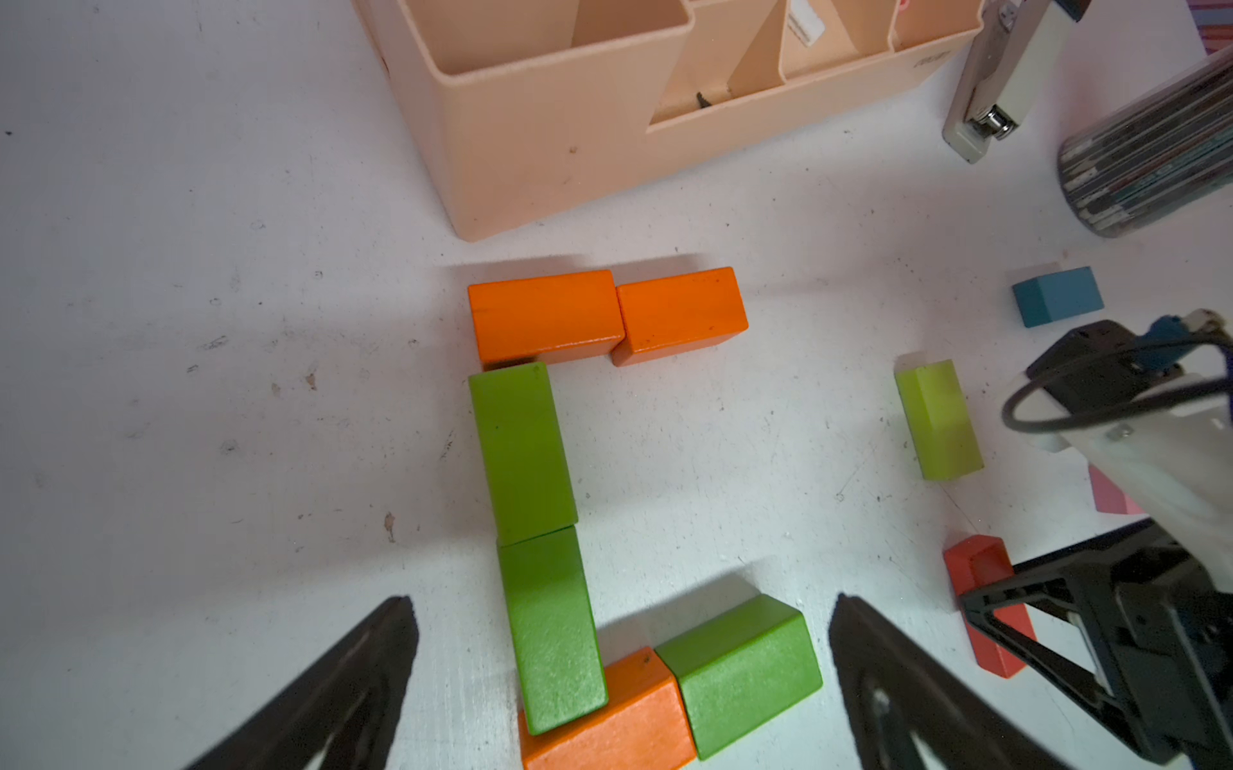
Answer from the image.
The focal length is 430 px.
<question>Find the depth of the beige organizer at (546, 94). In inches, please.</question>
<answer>Roughly 5.1 in.</answer>
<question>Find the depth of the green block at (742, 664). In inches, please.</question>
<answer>Roughly 6.6 in.</answer>
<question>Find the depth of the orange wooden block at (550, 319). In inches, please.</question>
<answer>Roughly 6.7 in.</answer>
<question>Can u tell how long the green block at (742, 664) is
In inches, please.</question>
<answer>Roughly 2.3 in.</answer>
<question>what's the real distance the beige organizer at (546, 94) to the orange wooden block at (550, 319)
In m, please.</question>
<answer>Roughly 0.071 m.</answer>
